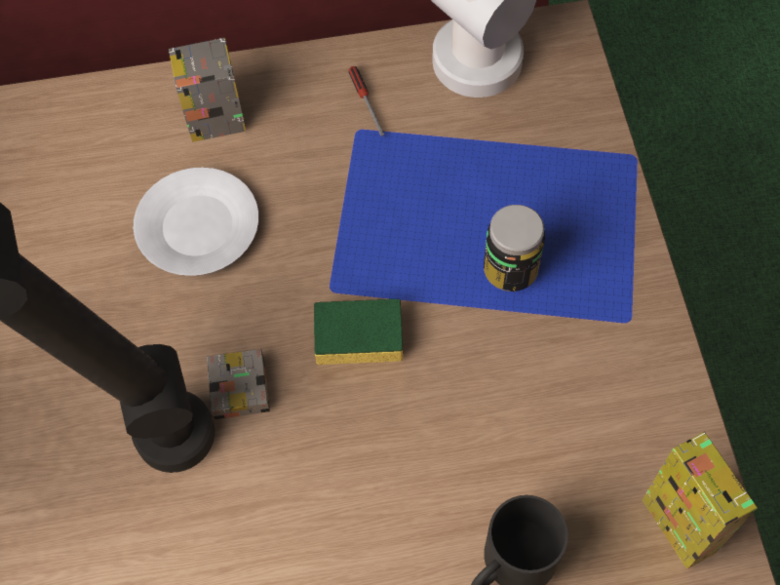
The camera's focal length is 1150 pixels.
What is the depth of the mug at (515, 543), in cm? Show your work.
Actual span ≈ 8.7 cm
Edges: (487, 535), (560, 557)
Span in pixels = sqrt((560 - 487)^2 + (557 - 535)^2) = 76 px
Depth = focal length * actual span / span in pixels = 1150 * 8.7 / 76 = 131.6 cm
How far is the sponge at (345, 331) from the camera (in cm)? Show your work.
Actual span ≈ 10.6 cm
Edges: (314, 333), (401, 329)
Span in pixels = sqrt((401 - 314)^2 + (333 - 329)^2) = 87 px
Depth = focal length * actual span / span in pixels = 1150 * 10.6 / 87 = 140.1 cm
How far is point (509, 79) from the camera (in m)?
1.591
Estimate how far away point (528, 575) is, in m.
1.221
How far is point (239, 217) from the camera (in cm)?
151.4
